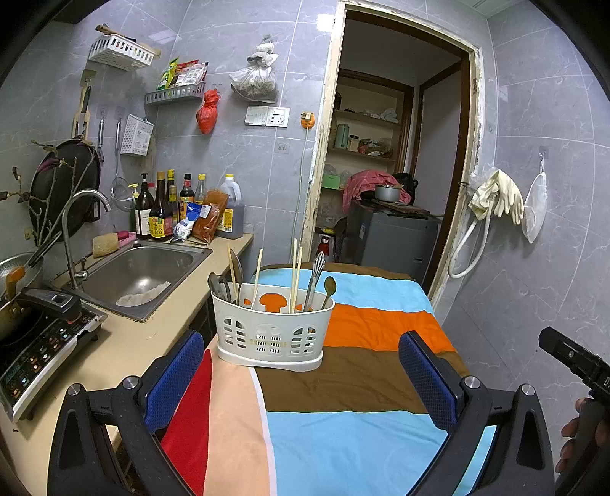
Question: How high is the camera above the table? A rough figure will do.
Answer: It's 12 inches up.

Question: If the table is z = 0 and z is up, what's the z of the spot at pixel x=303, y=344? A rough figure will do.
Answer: Its height is 2 inches.

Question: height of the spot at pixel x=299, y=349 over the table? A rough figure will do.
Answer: Its height is 2 inches.

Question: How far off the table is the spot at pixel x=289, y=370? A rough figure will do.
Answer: Its height is 0 inches.

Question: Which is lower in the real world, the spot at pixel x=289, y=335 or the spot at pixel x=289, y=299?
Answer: The spot at pixel x=289, y=335 is lower.

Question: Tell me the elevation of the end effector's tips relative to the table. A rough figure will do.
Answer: The tips are 9 inches up.

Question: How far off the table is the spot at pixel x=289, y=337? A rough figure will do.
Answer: Its height is 3 inches.

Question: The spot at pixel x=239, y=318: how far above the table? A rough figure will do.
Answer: It's 4 inches up.

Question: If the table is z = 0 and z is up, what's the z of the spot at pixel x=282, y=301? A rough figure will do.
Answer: It's 4 inches up.

